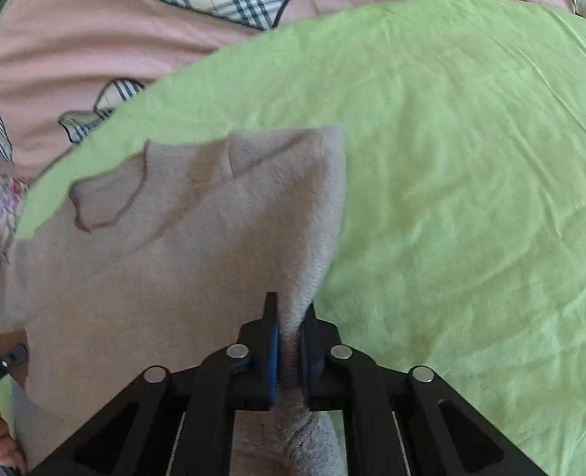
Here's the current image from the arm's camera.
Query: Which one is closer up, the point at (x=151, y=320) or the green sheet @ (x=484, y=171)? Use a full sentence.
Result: When the point at (x=151, y=320) and the green sheet @ (x=484, y=171) are compared by distance to the camera, the closer is the green sheet @ (x=484, y=171).
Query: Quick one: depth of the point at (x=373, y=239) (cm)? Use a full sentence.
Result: The z-distance from the camera to the point at (x=373, y=239) is 13.2 cm.
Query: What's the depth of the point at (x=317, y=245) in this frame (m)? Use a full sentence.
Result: The depth of the point at (x=317, y=245) is 0.114 m.
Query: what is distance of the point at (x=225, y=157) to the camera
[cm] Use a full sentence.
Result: From where the picture was taken, the point at (x=225, y=157) is about 17.0 cm away.
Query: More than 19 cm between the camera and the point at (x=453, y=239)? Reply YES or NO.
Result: NO
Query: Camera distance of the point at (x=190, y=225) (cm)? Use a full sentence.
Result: In this image, the depth of the point at (x=190, y=225) is roughly 16.5 cm.
